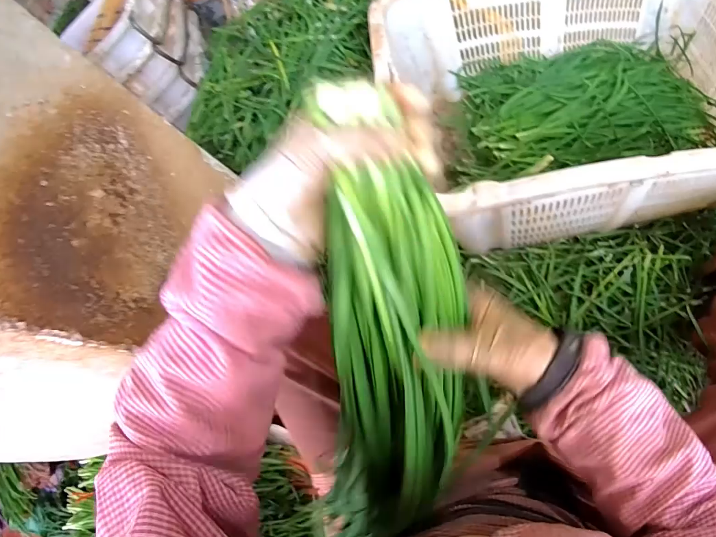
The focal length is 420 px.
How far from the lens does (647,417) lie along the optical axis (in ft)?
0.763

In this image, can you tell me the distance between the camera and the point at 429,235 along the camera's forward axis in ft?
0.786

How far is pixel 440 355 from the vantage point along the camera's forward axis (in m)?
0.242

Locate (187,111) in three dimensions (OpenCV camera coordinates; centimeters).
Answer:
(-36.5, -32.9, 78.6)

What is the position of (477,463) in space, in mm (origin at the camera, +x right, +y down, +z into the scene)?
(116, 197, 380)

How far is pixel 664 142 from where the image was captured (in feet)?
2.105

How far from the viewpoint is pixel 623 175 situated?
17.03 inches

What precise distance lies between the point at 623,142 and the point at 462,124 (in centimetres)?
36.7

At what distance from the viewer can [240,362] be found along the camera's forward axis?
243mm

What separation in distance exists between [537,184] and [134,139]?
517 mm

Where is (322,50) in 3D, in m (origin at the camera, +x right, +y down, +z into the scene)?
(-0.082, -0.402, 0.703)

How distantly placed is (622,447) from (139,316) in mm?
432

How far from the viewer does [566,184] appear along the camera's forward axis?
454 millimetres

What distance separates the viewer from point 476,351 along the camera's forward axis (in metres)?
0.246

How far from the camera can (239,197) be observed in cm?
21.8

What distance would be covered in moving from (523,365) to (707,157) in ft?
1.371
